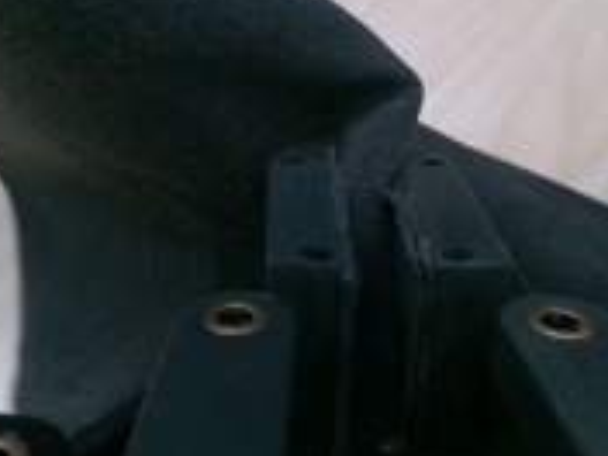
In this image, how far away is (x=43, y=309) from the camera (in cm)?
19.8

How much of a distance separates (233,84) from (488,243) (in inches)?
2.04

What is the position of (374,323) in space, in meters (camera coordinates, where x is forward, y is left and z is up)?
(0.097, -0.009, -0.012)

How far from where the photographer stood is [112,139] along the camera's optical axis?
0.13 meters

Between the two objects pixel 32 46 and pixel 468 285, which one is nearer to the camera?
pixel 468 285

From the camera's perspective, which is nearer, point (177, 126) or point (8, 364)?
point (177, 126)

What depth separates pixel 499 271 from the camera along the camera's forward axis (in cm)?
7.9

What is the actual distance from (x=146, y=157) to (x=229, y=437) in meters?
0.08

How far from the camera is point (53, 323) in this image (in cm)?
19.6

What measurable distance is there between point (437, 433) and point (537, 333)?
2.0cm

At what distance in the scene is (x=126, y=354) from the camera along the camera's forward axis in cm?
18.5

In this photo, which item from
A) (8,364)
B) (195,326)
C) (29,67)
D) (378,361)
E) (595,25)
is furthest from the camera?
(595,25)

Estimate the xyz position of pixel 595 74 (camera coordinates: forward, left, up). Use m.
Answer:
(0.238, -0.094, 0.050)

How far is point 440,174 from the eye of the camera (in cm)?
10.1

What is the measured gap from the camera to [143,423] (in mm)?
59

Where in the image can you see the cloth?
[133,50]

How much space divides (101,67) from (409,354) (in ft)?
0.21

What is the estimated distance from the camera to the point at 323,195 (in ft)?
0.31
